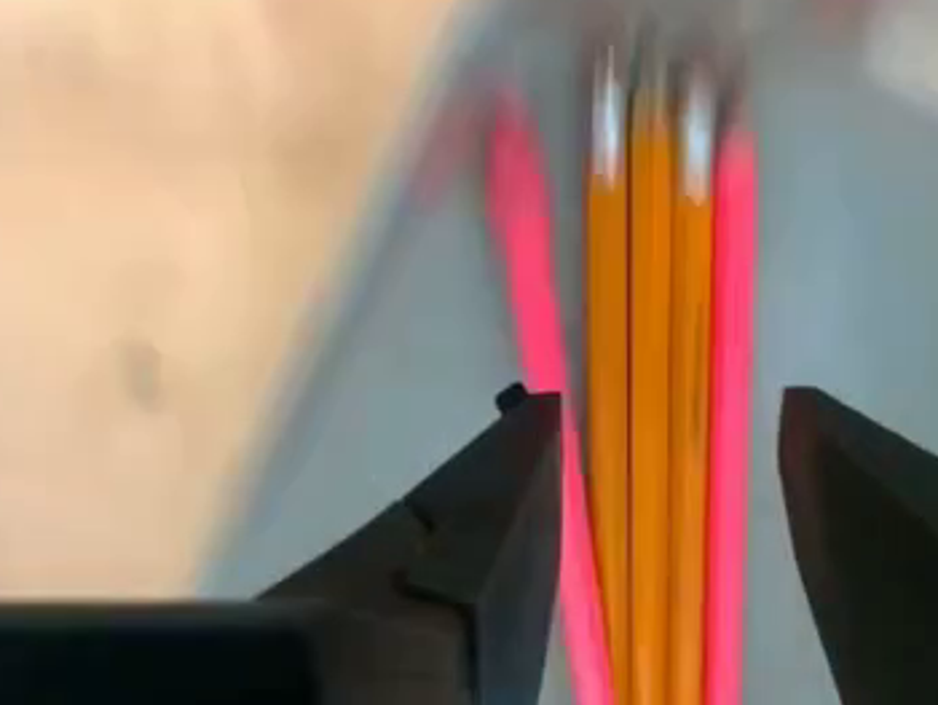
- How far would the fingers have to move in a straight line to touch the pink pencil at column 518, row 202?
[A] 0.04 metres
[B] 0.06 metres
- B
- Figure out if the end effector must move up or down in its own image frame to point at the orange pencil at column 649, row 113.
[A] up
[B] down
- A
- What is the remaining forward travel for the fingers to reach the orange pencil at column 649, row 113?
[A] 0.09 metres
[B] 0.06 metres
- B
